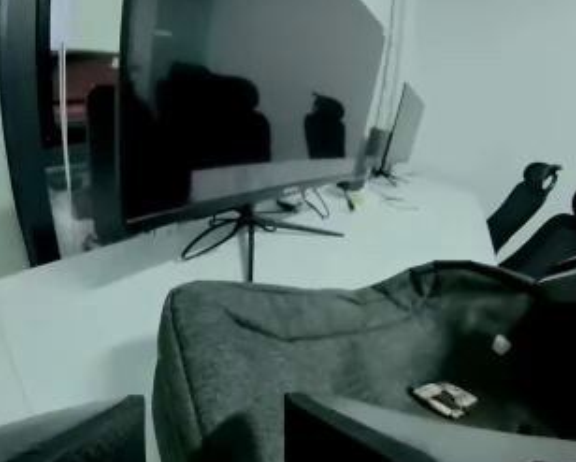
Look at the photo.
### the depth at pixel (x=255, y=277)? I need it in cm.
40.6 cm

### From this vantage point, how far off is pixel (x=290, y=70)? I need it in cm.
37.1 cm

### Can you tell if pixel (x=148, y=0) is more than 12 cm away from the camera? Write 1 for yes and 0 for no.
1

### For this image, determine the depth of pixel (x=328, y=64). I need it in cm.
44.6 cm

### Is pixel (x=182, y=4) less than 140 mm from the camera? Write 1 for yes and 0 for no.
0

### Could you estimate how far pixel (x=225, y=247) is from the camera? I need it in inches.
18.5 in

